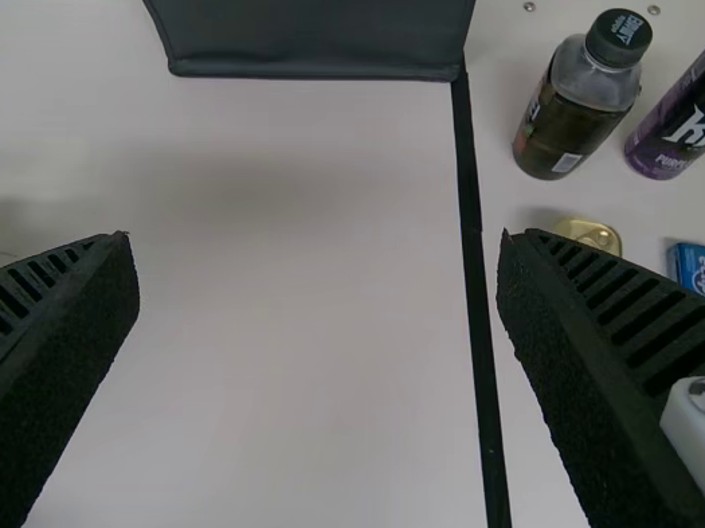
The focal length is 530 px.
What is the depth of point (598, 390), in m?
0.070
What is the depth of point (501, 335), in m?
0.437
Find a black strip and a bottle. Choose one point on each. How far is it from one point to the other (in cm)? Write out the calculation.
Black strip: pixel (463, 128), depth: about 52.2 cm
Bottle: pixel (588, 88), depth: about 38.5 cm
Gap in the image plane: about 6.5 cm
Depth gap = 52.2 - 38.5 = 13.7 cm
Distance = sqrt(gap in the image plane^2 + depth gap^2) = sqrt(6.5^2 + 13.7^2) = 15.2 cm
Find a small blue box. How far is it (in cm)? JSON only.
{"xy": [696, 266], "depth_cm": 43.3}
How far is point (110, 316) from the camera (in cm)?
10.0
